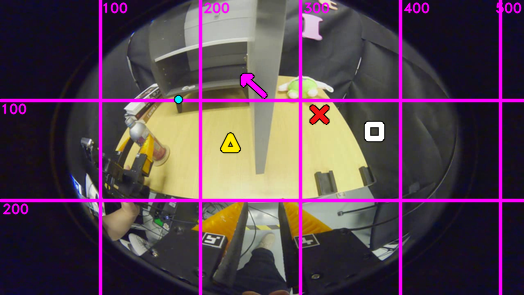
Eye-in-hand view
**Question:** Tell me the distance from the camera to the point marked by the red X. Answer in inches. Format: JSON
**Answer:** {"value_in": 17.0}

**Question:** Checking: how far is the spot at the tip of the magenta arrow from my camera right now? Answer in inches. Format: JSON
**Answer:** {"value_in": 14.8}

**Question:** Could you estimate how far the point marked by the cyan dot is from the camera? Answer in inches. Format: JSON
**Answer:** {"value_in": 14.8}

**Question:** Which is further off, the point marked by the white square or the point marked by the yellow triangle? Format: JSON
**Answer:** {"value": "point marked by the white square"}

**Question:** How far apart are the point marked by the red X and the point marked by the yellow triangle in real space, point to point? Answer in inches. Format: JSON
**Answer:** {"value_in": 12.9}

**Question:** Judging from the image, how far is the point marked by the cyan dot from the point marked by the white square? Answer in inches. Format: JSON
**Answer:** {"value_in": 49.9}

